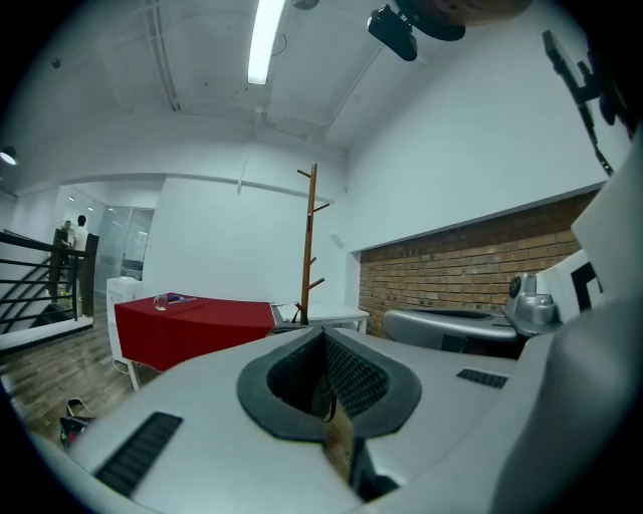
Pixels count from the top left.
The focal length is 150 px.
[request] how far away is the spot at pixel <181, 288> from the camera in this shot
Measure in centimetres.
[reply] The depth is 126.2cm.
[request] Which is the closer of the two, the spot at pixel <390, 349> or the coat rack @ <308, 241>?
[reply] That's the spot at pixel <390, 349>.
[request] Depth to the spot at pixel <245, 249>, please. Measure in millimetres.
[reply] Maybe 1578mm.
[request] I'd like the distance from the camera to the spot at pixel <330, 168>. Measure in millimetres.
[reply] 2041mm, roughly.
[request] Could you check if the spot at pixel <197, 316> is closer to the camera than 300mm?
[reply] No
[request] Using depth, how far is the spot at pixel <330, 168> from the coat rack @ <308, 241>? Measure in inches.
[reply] About 71.2in, straight-line.
